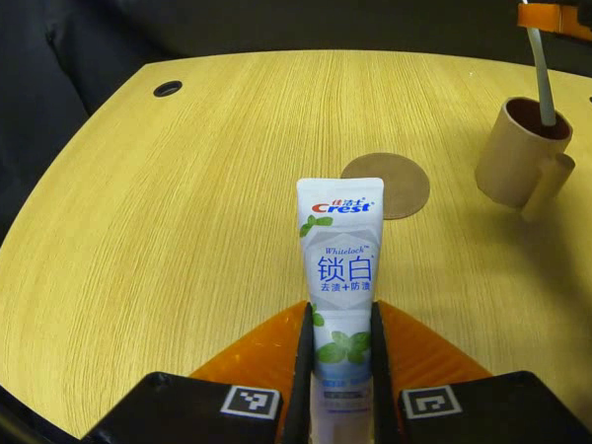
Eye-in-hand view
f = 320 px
Report the depth value at the round brown coaster seen at (394, 182). I need it in metres. Answer in a sentence.
The round brown coaster seen at (394, 182) sits about 0.310 m away.
Of the wooden desktop seen at (183, 213) and the spot at pixel (263, 131), is the latter farther from the camera? Yes or no?
Yes
I'd like the distance from the camera to the white toothpaste tube seen at (342, 262). I need it in metres. Answer in a sentence.
The white toothpaste tube seen at (342, 262) sits about 0.124 m away.
Is it the beige cup seen at (520, 152) or the spot at pixel (131, 119) that's farther from the camera? Answer in a sentence.
My answer is the spot at pixel (131, 119).
What's the length of the vector from the round brown coaster seen at (394, 182) to the beige cup seen at (520, 152) in metres? Answer in a sentence.
They're about 0.133 m apart.
distance from camera to the spot at pixel (375, 207) in metres? Tell me briefly.
Depth: 0.125 m.
